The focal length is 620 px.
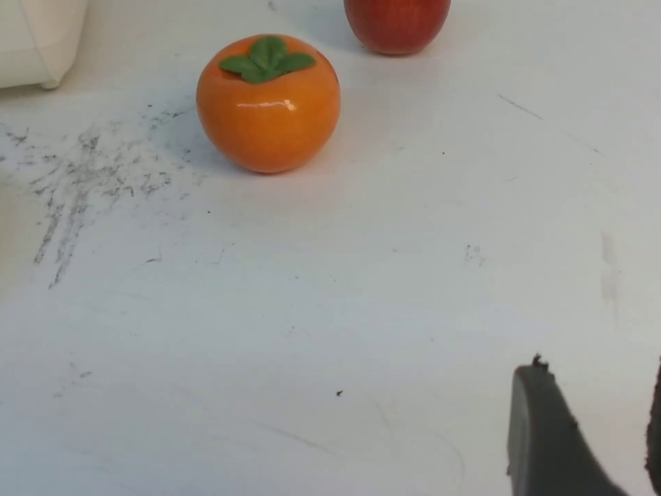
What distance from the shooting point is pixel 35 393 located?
0.269 meters

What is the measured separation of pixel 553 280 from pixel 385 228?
0.091 m

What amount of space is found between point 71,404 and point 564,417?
0.228 metres

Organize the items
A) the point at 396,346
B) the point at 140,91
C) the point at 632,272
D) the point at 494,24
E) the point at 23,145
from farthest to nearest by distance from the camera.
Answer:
the point at 494,24, the point at 140,91, the point at 23,145, the point at 632,272, the point at 396,346

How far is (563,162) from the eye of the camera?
37.6cm

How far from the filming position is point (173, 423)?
255mm

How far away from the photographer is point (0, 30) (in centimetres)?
40.4

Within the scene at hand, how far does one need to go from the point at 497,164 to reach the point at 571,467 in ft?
1.040

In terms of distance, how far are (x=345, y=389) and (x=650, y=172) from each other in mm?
233

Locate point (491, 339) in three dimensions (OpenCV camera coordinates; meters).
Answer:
(0.073, 0.041, 0.277)

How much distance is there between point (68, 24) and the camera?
0.451 meters

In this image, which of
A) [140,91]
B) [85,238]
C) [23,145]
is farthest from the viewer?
[140,91]

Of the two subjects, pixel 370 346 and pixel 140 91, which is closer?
pixel 370 346

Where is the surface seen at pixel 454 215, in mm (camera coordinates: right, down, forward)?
(68, -18, 343)

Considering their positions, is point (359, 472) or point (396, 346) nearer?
point (359, 472)

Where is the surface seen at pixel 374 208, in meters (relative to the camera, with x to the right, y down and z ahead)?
(0.025, -0.022, 0.352)

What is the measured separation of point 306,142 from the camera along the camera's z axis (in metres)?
0.355

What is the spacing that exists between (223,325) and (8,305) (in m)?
0.107

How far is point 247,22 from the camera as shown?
55.3 cm

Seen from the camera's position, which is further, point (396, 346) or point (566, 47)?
point (566, 47)

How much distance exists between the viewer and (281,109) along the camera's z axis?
33.9 cm

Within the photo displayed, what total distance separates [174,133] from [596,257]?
27.3cm

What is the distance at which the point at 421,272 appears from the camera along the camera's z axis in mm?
311
